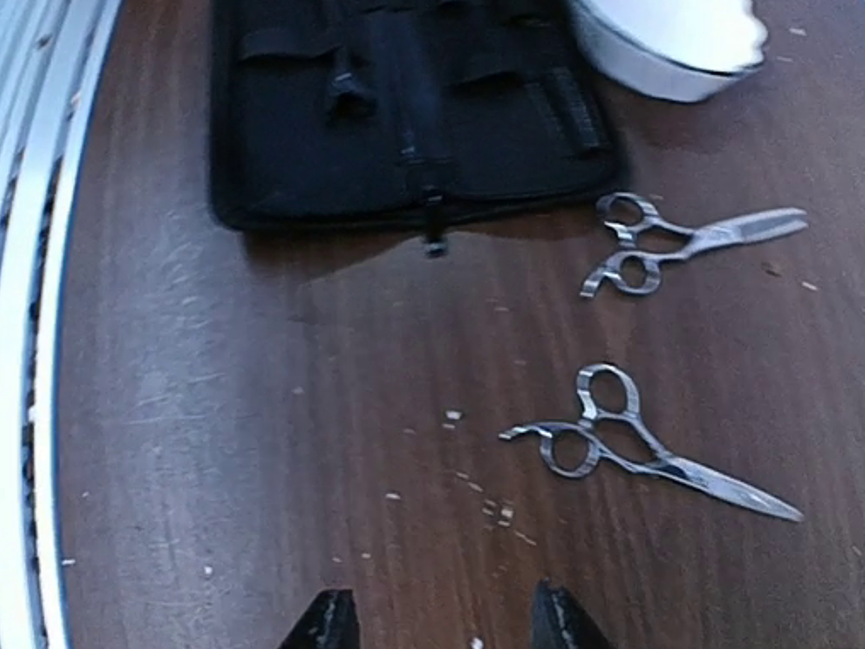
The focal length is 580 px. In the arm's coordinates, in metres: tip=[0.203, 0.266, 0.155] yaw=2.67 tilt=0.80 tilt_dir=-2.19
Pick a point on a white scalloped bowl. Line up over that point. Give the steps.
White scalloped bowl: pixel (666, 4)
Going straight down, the gripper lands at: (393, 564)
Error right in the picture ≈ 0.184 m
Error up in the picture ≈ 0.341 m
Picture right, in the arm's axes = (cos(yaw), sin(yaw)) = (cos(2.67), sin(2.67)) = (-0.891, 0.454)
Picture up, in the arm's axes = (-sin(yaw), cos(yaw)) = (-0.454, -0.891)
Move = error right × picture right + error up × picture up = 0.184 × (-0.891, 0.454) + 0.341 × (-0.454, -0.891) = (-0.319, -0.220) m
Target = tip + move = (0.203, 0.266) + (-0.319, -0.220) = (-0.116, 0.046) m
Length of the move = √((-0.319)² + (-0.220)²) = 0.388 m
Lined up to begin with (within 0.02 m)? 0.388 ≥ 0.02, so no
